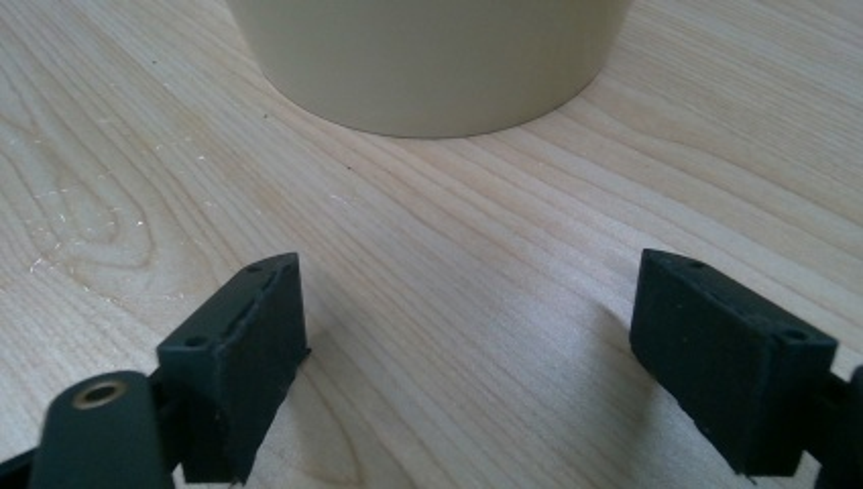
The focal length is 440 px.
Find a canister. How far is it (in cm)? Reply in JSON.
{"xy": [428, 62], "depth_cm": 10.9}
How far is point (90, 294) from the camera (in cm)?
10.9
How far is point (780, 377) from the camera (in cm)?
5.9
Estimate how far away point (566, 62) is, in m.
0.123
